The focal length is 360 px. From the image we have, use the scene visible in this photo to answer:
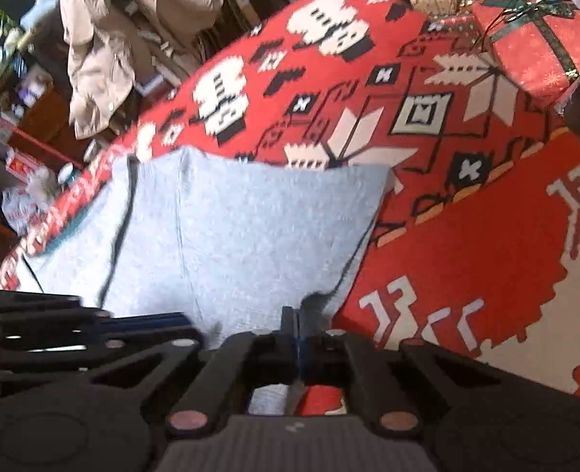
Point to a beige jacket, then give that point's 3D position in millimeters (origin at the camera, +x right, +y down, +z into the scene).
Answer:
(115, 32), at (-449, -517, 729)

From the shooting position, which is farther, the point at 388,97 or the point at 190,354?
the point at 388,97

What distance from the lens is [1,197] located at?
184.8 centimetres

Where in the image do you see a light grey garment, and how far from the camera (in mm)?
(250,225), 231 mm

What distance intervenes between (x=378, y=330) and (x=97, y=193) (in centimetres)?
37.6

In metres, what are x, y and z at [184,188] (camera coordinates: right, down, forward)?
(-0.086, -0.039, 0.281)

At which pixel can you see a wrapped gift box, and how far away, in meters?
(540, 37), 0.462 meters

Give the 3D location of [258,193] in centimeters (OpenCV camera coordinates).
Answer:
(-2.1, -2.9, 24.0)

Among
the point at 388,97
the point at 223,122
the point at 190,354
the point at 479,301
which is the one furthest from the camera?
the point at 223,122

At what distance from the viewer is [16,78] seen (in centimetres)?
127.1

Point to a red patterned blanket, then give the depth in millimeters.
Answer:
(501, 250), 147 millimeters

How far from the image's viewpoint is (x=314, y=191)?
8.49 inches

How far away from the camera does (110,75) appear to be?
2.712 feet

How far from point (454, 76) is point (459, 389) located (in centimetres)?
20.7

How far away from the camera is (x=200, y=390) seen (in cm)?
6.4

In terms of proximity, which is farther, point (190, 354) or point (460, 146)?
point (460, 146)

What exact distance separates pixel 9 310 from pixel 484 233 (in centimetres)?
24.2

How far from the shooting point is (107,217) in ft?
1.05

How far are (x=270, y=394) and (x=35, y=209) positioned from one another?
7.529 feet

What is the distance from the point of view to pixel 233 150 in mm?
281

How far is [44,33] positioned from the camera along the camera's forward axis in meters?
1.06
